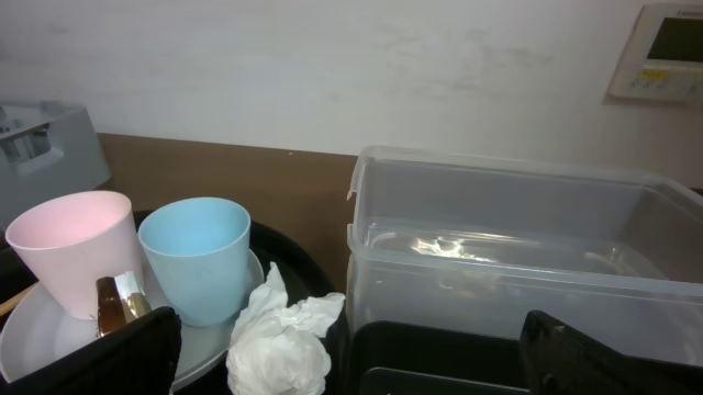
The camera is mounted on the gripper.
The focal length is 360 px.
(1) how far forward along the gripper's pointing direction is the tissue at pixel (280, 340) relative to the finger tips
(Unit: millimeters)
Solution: Roughly 98 millimeters.
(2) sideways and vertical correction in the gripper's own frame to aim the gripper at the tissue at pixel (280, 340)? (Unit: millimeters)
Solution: It's 44 millimeters left and 109 millimeters down.
